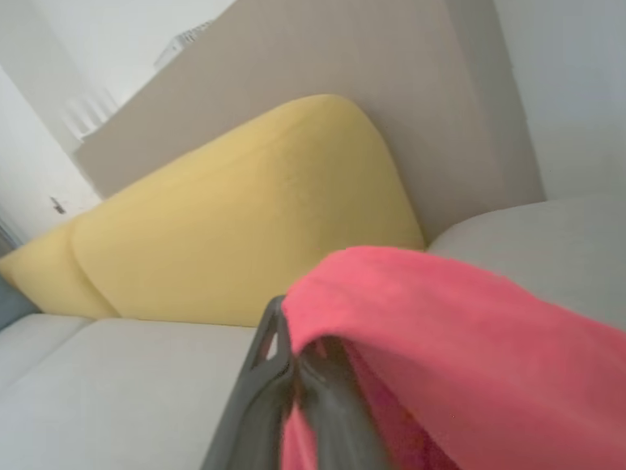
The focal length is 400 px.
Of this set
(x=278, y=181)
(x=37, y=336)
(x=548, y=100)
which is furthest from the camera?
(x=37, y=336)

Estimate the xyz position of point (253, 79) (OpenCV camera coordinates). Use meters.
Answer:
(-0.135, -0.347, 0.913)

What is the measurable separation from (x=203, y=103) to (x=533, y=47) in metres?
0.748

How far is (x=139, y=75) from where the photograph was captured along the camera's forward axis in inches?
60.97

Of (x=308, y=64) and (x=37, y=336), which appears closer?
(x=308, y=64)

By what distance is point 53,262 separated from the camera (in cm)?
150.9

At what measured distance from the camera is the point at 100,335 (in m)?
1.151

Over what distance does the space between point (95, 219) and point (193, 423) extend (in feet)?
2.802

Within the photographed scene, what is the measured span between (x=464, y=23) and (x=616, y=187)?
0.503 m

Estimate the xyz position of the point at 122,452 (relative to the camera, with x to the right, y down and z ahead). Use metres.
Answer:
(-0.298, 0.340, 0.571)

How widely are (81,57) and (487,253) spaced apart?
1801mm

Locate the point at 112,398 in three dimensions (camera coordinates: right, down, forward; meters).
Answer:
(-0.401, 0.325, 0.739)

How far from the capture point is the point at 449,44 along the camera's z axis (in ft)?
2.204

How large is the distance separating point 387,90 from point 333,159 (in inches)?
8.24

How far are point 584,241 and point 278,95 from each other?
65.7 cm

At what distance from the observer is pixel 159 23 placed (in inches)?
53.20

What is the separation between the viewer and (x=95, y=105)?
1.681m

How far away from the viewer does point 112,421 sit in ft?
2.169

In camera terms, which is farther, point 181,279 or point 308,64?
point 181,279

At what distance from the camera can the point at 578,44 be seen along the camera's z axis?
78.4 cm

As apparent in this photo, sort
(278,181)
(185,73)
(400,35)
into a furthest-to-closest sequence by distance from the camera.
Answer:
1. (185,73)
2. (400,35)
3. (278,181)

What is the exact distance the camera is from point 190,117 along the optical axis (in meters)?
1.092

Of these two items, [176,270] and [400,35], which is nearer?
[400,35]
